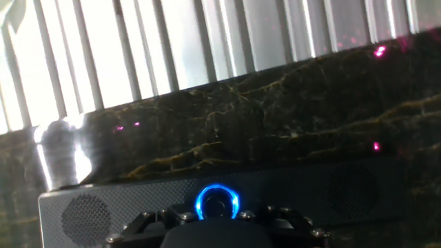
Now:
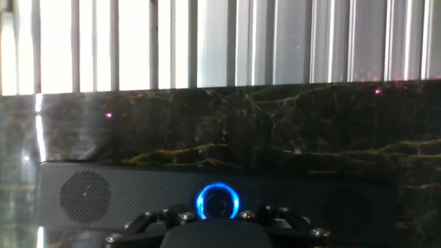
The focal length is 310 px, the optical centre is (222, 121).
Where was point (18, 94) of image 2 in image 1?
[10, 130]
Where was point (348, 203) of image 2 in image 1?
[351, 180]
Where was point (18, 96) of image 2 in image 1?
[11, 133]
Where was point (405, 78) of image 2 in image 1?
[393, 35]
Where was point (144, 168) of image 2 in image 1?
[137, 182]
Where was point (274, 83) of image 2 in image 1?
[257, 69]
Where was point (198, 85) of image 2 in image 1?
[181, 87]
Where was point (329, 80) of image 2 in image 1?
[313, 55]
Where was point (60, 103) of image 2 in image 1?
[51, 131]
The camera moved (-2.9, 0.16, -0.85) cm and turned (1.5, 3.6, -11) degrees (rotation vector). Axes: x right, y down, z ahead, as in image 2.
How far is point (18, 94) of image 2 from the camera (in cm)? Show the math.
Match in image 1: (10, 130)
Lens distortion: small
Corrected for the turn = (10, 130) rotated by (-1.5, -3.6, 11) degrees = (-18, 94)
Shift in x = -18 − 18 = -36 px
Pixels from centre = -18 − 222 = -240 px
Depth = (focal length × move right − pixels from centre × move ahead) ÷ shift = (310 × (-2.9) − (-240) × (-0.85)) ÷ (-36) = (-899 − 204) ÷ (-36) = -1103 ÷ (-36) = 30.6 cm
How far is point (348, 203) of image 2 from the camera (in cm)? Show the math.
Match in image 1: (351, 180)
Lens distortion: small
Corrected for the turn = (351, 180) rotated by (-1.5, -3.6, 11) degrees = (316, 208)
Shift in x = 316 − 348 = -32 px
Pixels from centre = 316 − 222 = 94 px
Depth = (focal length × move right − pixels from centre × move ahead) ÷ shift = (310 × (-2.9) − 94 × (-0.85)) ÷ (-32) = (-899 − (-79.9)) ÷ (-32) = -819.1 ÷ (-32) = 25.6 cm
